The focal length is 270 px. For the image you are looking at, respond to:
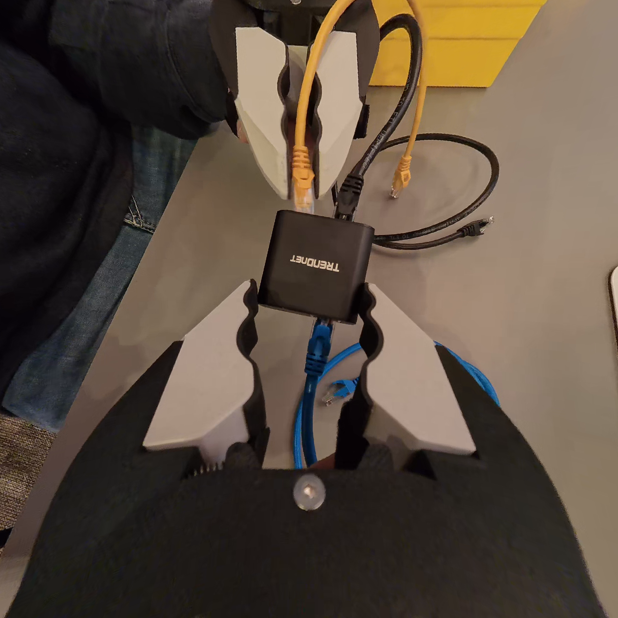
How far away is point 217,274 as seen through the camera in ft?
0.893

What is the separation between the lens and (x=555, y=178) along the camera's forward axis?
0.286 meters

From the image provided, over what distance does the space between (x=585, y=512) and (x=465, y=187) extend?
295mm

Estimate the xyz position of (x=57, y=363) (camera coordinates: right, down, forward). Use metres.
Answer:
(-0.256, 0.057, 0.271)

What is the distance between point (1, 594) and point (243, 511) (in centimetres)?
31.0

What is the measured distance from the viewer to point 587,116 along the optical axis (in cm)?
31.2

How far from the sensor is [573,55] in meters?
0.348

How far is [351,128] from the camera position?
14.6cm

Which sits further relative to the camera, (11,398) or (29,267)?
(11,398)

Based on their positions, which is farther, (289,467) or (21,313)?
(21,313)

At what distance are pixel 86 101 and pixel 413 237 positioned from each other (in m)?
0.388

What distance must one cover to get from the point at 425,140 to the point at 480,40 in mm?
105

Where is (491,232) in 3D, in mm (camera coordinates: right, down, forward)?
(185, -77, 269)

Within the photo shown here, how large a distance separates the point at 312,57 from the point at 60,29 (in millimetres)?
302

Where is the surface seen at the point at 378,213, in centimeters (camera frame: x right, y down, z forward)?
(7.5, -10.1, 28.5)

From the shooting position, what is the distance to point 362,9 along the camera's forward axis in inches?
5.94

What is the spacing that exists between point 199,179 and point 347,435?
318mm

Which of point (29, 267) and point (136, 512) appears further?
point (29, 267)

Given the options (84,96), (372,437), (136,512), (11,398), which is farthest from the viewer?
(84,96)

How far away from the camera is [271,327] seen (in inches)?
9.83

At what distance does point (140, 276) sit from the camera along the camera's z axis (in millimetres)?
276

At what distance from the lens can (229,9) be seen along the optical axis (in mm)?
145

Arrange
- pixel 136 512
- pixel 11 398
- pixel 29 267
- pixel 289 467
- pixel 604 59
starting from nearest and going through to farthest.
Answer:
pixel 136 512 < pixel 289 467 < pixel 29 267 < pixel 11 398 < pixel 604 59
